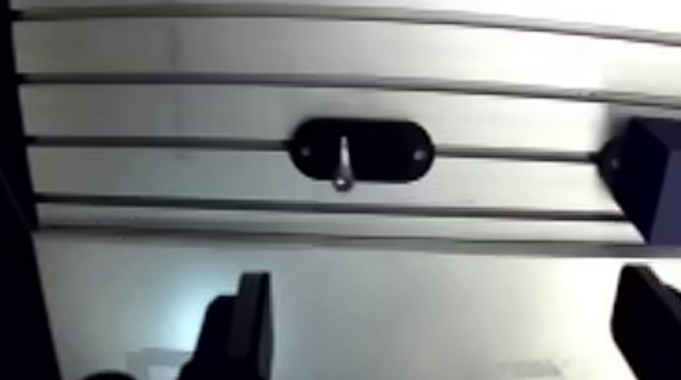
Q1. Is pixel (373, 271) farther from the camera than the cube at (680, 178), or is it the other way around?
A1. Pixel (373, 271).

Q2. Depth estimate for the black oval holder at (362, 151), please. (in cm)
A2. 50.9 centimetres.

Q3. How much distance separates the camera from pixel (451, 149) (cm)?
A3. 53.2 centimetres.

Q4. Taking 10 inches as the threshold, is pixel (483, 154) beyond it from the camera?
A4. Yes.

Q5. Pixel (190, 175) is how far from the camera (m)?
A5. 0.533 metres.

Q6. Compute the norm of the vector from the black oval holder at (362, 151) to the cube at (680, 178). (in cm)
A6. 22.9 centimetres.

